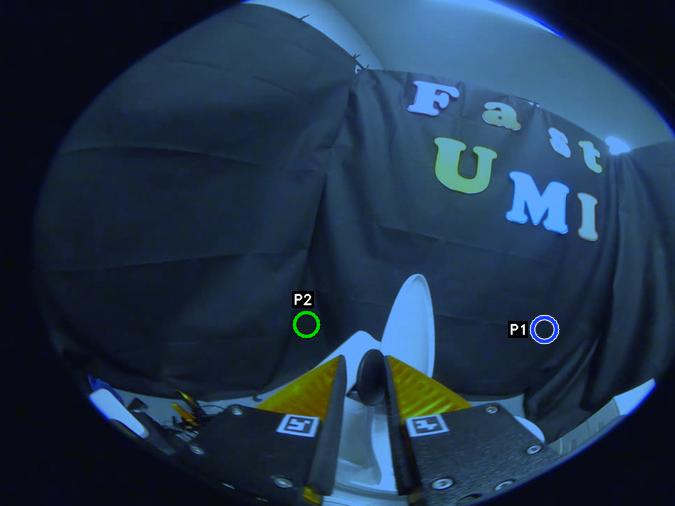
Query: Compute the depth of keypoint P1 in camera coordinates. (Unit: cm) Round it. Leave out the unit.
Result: 74
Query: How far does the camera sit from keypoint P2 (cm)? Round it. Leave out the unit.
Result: 100
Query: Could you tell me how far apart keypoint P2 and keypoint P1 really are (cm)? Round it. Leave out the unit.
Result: 119
